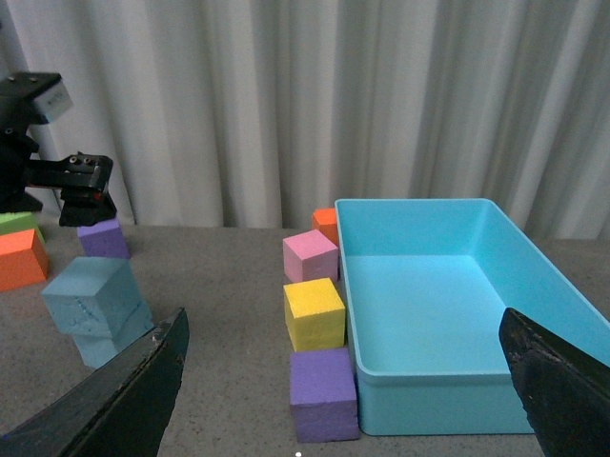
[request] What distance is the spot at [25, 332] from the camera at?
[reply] Roughly 19.0in from the viewpoint.
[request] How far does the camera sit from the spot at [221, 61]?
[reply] 23.7in, roughly.
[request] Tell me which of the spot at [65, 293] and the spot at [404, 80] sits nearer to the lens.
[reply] The spot at [65, 293] is in front.
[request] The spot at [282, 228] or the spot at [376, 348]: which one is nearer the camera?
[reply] The spot at [376, 348], I think.
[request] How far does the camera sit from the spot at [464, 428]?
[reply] Depth: 13.8in.
